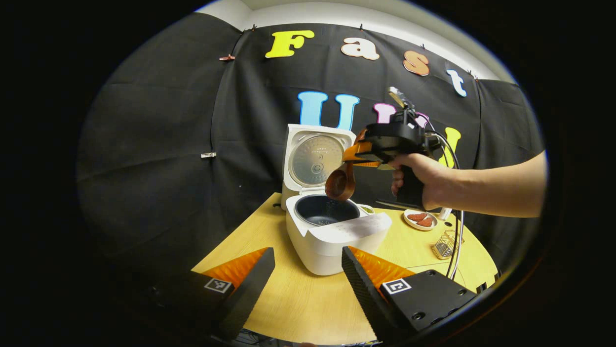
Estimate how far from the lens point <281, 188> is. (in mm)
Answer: 882 mm.
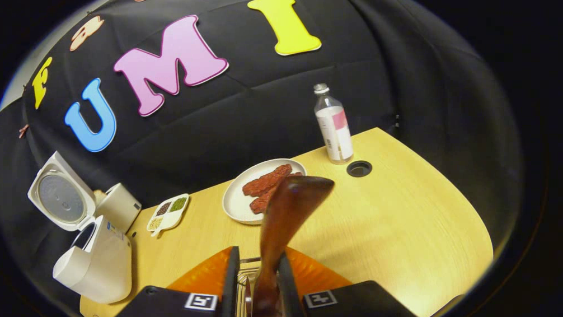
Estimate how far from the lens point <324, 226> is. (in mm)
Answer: 257 mm.
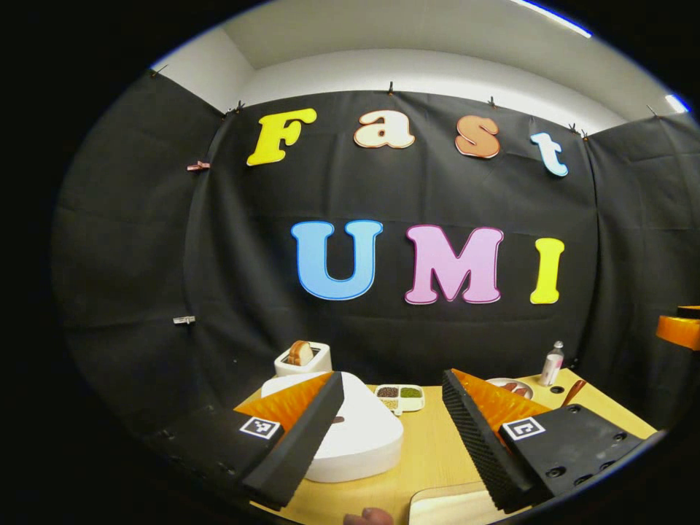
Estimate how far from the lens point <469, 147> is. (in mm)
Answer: 725 mm.
